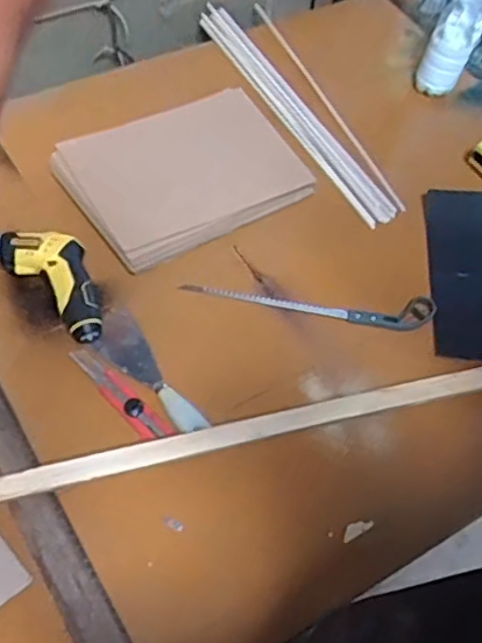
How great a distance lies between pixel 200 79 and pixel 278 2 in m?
0.222

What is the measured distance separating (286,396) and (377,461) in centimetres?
13.5

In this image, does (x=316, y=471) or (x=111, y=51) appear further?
(x=111, y=51)

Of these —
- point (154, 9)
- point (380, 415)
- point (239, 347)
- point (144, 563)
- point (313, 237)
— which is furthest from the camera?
point (154, 9)

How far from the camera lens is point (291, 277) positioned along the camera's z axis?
1.049m

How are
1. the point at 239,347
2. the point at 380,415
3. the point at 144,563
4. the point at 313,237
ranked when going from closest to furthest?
the point at 144,563 < the point at 380,415 < the point at 239,347 < the point at 313,237

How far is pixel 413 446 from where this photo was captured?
775 mm

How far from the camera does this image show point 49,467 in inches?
26.68

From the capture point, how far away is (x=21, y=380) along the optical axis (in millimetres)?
757

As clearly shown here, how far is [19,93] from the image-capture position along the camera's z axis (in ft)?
3.560

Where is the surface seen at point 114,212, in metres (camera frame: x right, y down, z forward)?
(-0.162, -0.136, 0.867)

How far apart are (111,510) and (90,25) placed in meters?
0.773

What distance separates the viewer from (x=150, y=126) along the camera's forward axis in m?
0.917

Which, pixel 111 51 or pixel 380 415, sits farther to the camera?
pixel 111 51

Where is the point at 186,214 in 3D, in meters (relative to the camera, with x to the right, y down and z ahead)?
(-0.072, -0.137, 0.898)

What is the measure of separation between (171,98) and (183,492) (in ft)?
2.340

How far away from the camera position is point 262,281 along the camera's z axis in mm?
884

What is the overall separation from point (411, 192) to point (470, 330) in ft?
1.222

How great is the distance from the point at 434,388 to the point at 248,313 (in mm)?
245

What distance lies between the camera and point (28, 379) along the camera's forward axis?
2.489 ft

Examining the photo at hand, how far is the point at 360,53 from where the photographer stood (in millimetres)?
1196

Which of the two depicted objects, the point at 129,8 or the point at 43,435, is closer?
the point at 43,435

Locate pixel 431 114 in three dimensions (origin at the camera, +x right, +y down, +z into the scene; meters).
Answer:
(0.304, -0.326, 1.144)
